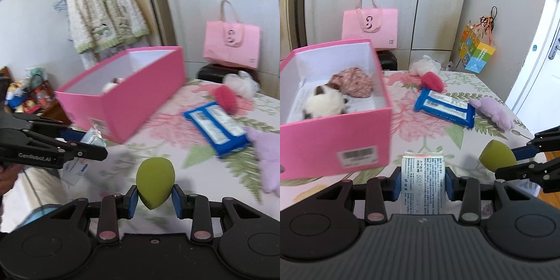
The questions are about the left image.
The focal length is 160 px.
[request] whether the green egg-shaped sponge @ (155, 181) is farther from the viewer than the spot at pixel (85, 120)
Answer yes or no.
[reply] no
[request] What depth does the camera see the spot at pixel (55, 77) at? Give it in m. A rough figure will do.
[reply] It's 1.35 metres away.
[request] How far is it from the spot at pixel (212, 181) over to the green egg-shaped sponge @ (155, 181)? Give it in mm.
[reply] It comes to 115 millimetres.
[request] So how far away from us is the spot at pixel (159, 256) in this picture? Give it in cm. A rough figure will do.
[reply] Roughly 4 centimetres.
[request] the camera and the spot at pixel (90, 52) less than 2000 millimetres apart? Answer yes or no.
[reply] yes
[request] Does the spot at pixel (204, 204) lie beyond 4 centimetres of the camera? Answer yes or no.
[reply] yes
